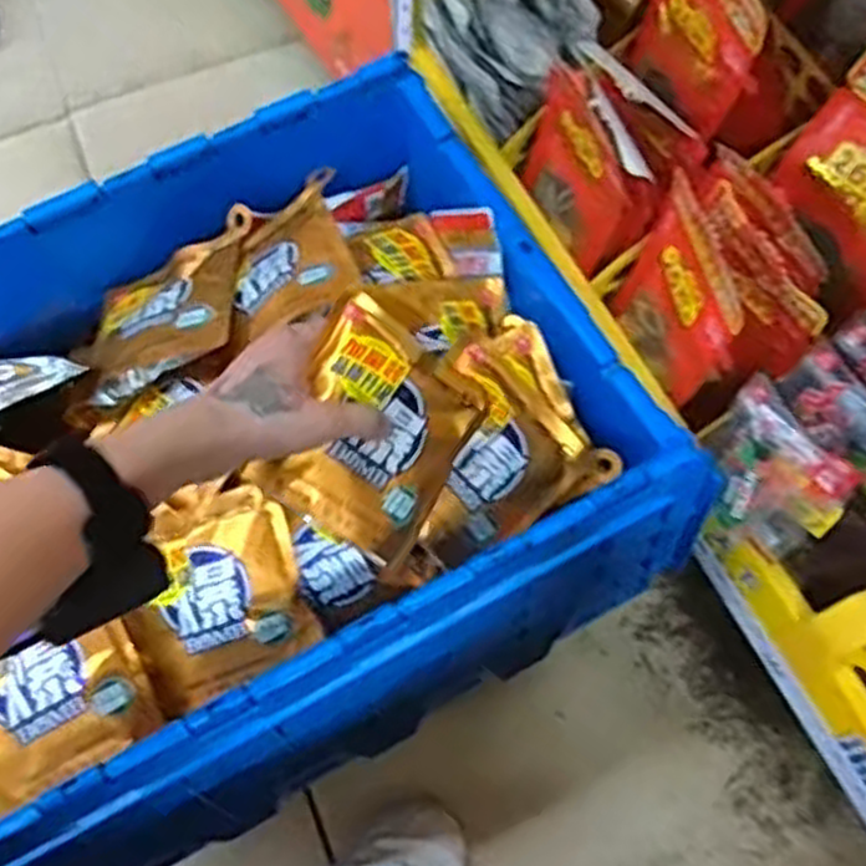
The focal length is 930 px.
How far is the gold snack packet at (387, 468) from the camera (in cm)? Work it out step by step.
Edges: (416, 309), (298, 515)
True size ≈ 14.7 cm
Apparent size = sqrt((416 - 298)^2 + (515 - 309)^2) = 237 px
Distance from the camera = focal length * true size / apparent size = 930 * 14.7 / 237 = 57.7 cm
